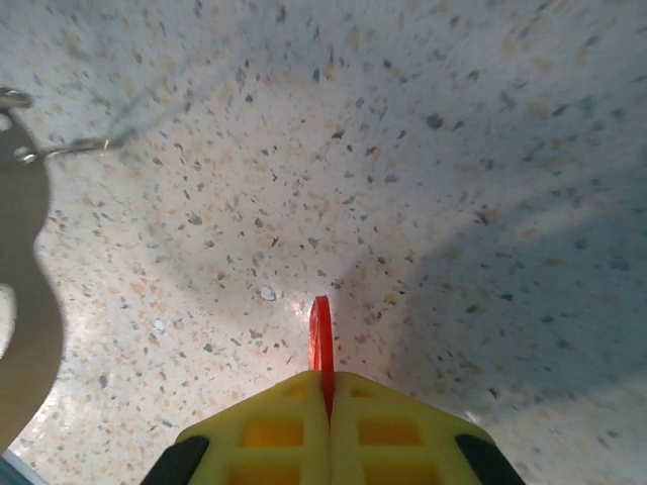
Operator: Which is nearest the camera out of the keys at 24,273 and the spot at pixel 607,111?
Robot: the spot at pixel 607,111
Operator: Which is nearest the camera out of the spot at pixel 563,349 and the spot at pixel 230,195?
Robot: the spot at pixel 563,349
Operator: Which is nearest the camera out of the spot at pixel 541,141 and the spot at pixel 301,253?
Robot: the spot at pixel 541,141
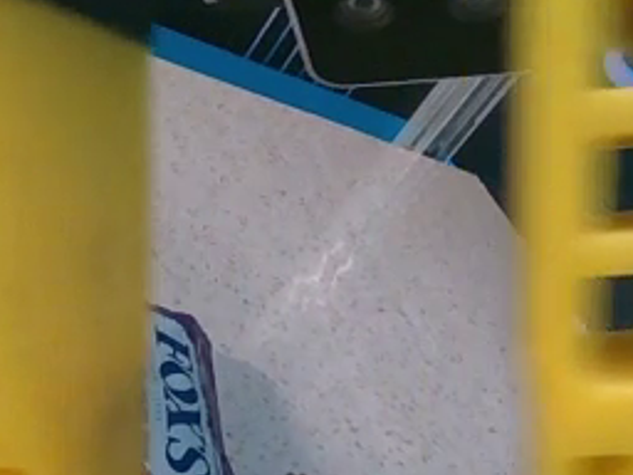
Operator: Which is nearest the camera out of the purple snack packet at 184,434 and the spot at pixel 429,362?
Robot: the purple snack packet at 184,434
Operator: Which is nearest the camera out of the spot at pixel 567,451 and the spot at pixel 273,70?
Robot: the spot at pixel 567,451
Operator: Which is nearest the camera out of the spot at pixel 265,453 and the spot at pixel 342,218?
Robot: the spot at pixel 265,453
